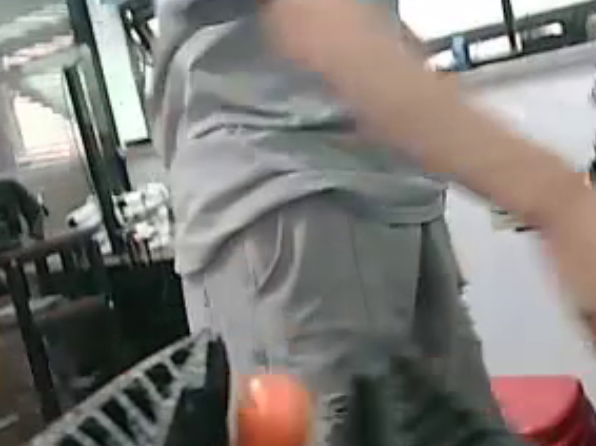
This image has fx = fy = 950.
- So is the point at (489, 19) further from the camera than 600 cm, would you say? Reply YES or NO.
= NO
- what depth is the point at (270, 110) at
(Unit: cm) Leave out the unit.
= 84
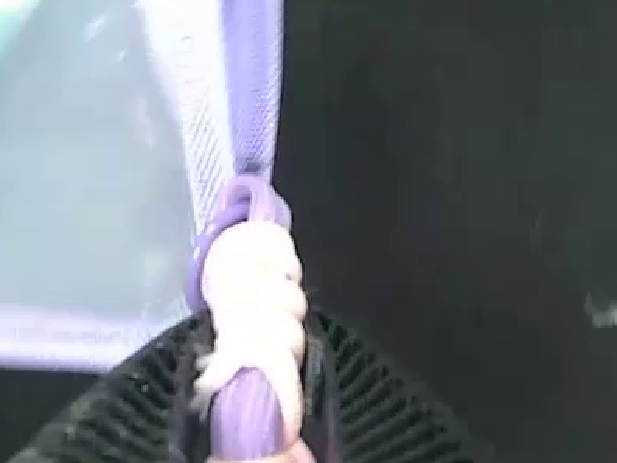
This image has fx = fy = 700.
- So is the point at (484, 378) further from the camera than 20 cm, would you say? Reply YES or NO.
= YES
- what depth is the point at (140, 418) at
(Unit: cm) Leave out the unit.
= 10
